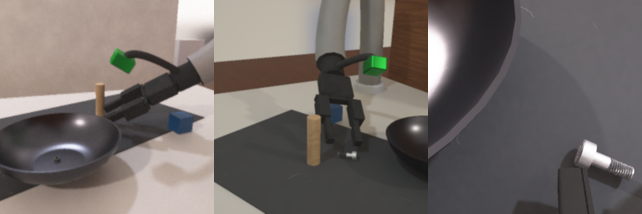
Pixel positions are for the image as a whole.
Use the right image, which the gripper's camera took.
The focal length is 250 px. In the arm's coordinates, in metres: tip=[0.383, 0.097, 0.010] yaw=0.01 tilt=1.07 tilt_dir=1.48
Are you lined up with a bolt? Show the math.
Bolt: pixel (600, 161)
Going straight down, the gripper lands at: (606, 190)
Gap right in the picture ≈ -0.007 m
Gap up in the picture ≈ 0.012 m
Picture right, in the arm's axes = (cos(yaw), sin(yaw)) = (cos(0.01), sin(0.01)) = (1.000, 0.010)
Picture up, in the arm's axes = (-sin(yaw), cos(yaw)) = (-0.010, 1.000)
Move = gap right · picture right + gap up · picture up = -0.007 · (1.000, 0.010) + 0.012 · (-0.010, 1.000) = (-0.007, 0.012) m
Target = tip + move = (0.383, 0.097) + (-0.007, 0.012) = (0.376, 0.109) m
Length of the move = √((-0.007)² + 0.012²) = 0.014 m
Lined up (within 0.02 m)? 0.014 < 0.02, so yes
